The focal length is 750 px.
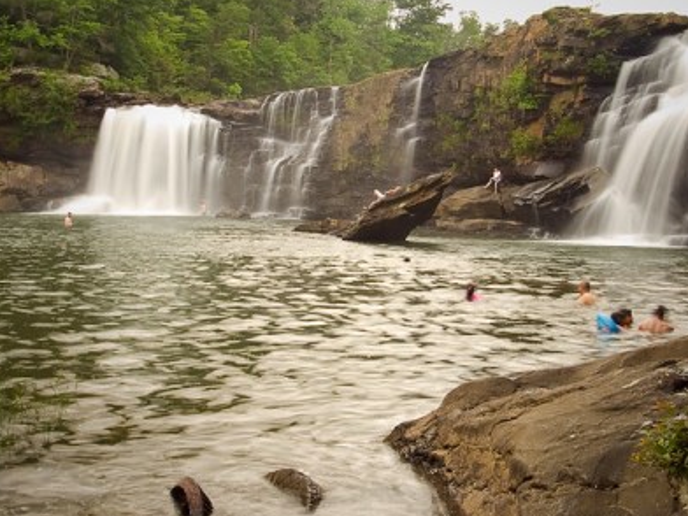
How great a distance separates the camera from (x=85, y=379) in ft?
31.9

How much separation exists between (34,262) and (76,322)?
30.6 feet

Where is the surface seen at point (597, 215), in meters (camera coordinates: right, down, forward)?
(12.88, -2.18, 37.97)

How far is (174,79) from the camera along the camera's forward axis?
2604 inches

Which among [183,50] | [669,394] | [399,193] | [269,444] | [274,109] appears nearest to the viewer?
[669,394]

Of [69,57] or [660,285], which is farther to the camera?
[69,57]

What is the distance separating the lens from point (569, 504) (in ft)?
17.0

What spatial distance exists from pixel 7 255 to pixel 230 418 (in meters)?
17.3

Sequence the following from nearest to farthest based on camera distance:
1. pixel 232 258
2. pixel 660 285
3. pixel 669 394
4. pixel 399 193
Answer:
1. pixel 669 394
2. pixel 660 285
3. pixel 232 258
4. pixel 399 193

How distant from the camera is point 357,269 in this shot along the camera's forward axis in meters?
23.2

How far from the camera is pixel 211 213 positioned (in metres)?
54.0

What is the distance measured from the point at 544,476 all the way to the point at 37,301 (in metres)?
12.5

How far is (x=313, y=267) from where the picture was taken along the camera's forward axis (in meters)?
23.2

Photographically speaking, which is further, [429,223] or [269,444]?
[429,223]

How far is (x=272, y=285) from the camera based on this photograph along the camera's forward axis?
63.2ft

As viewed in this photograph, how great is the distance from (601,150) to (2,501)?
3785 centimetres

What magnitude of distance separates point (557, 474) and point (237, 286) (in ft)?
45.4

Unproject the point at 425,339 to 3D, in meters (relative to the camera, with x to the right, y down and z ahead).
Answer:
(1.45, 1.45, 13.32)

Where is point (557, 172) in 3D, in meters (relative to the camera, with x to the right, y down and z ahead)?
(12.14, -4.84, 42.57)

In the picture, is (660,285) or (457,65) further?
(457,65)

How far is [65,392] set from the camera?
9162mm

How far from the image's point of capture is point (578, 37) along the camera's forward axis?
4169 centimetres

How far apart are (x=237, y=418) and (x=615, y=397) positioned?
417 centimetres
